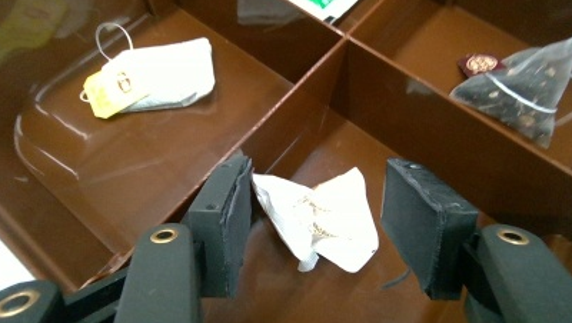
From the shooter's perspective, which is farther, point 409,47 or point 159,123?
point 409,47

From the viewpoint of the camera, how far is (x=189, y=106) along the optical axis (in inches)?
6.37

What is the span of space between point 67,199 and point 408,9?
0.671 ft

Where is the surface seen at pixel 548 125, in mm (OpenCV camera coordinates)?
(133, -19, 155)

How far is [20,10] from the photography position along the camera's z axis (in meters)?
0.137

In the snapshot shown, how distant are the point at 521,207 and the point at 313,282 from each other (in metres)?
0.092

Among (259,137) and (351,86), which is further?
(351,86)

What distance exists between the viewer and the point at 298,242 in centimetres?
11.1

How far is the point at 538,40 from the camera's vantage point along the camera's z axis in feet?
0.603

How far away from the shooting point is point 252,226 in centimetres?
14.0

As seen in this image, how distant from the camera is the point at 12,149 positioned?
5.64 inches

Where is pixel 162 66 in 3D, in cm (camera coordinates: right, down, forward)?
(-6.5, -5.0, 16.2)

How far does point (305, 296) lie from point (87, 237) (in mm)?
92

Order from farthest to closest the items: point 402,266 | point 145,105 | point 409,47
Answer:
point 409,47 → point 145,105 → point 402,266

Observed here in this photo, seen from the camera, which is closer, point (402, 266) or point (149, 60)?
point (402, 266)

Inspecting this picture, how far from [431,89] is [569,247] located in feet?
0.279

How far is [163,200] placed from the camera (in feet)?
0.462

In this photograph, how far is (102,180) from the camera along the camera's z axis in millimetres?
143

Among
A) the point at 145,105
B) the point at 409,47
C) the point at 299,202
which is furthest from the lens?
the point at 409,47

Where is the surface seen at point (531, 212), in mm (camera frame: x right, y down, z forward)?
(101, 21, 126)

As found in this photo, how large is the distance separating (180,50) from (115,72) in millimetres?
35

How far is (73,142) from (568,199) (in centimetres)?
21.0

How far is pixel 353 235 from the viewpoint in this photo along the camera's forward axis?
111mm
